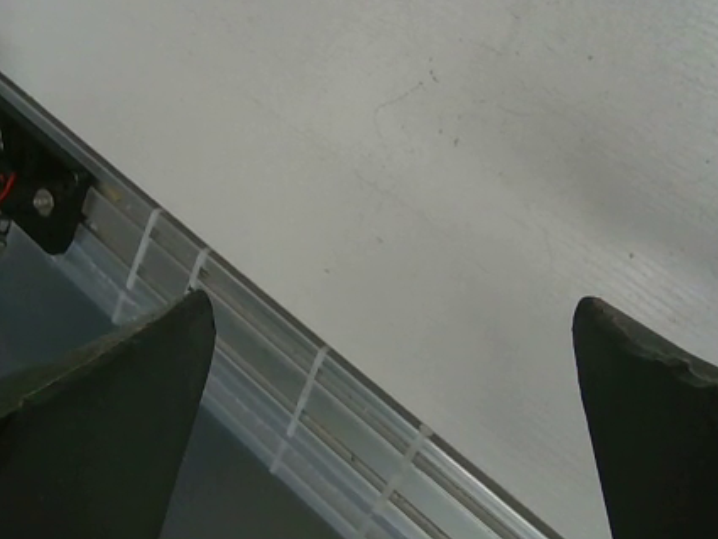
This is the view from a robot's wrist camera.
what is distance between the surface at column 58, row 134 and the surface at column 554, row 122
approx 345 mm
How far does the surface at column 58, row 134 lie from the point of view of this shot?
The camera is 466 mm from the surface at column 58, row 134.
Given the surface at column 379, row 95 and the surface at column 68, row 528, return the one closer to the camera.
The surface at column 68, row 528.
